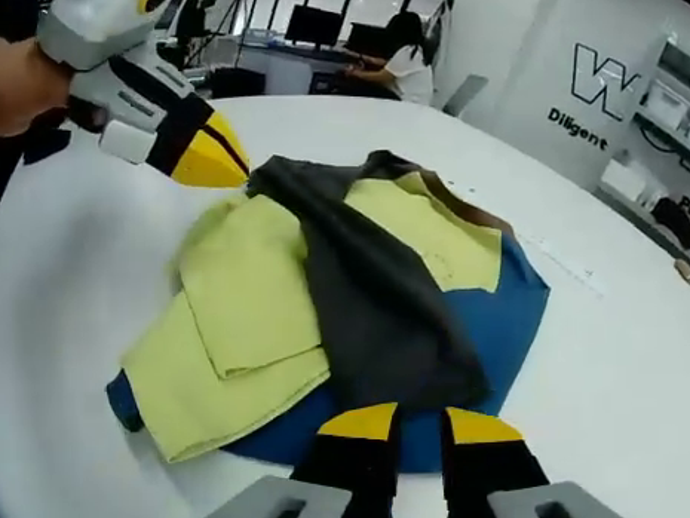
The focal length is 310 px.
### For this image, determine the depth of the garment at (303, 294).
19.0 centimetres.

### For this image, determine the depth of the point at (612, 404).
15.8 centimetres.

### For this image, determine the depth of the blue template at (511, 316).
21.1 centimetres.

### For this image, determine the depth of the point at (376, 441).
7.6 centimetres.

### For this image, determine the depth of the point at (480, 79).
167.3 centimetres.

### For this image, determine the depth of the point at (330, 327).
17.4 centimetres.

